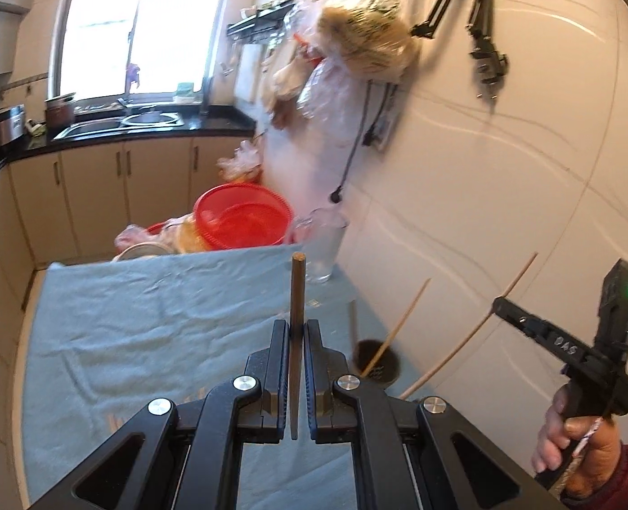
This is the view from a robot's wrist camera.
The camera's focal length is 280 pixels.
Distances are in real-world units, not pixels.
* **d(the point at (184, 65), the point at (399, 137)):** 1.66 m.
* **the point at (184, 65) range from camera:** 1.39 m.
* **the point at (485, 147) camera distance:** 0.42 m.
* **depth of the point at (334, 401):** 0.07 m.
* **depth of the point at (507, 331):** 0.43 m.
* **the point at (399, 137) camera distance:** 0.60 m.
